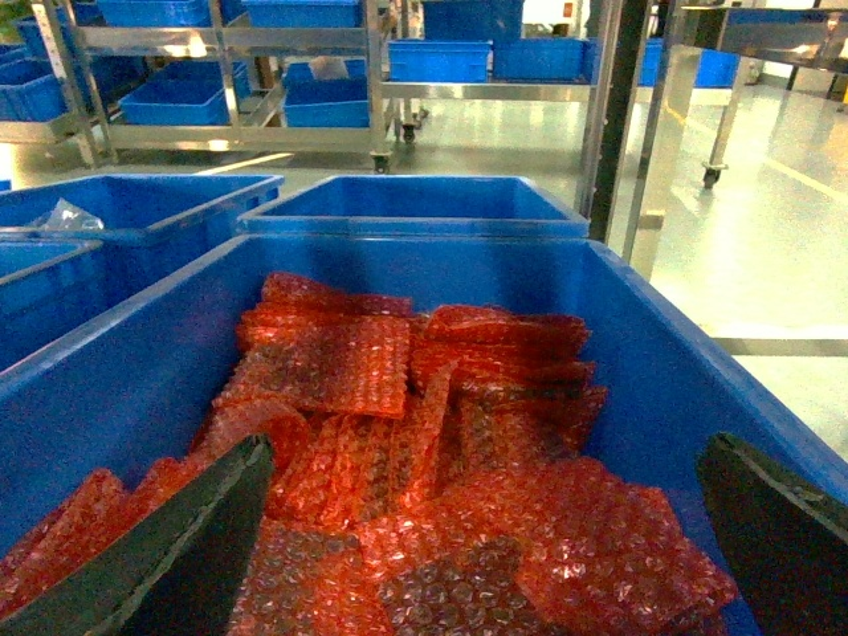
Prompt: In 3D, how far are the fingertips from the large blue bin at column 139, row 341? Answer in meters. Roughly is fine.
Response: 0.29

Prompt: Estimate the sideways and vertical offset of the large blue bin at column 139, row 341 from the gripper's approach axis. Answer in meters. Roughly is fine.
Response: 0.19 to the left, 0.10 down

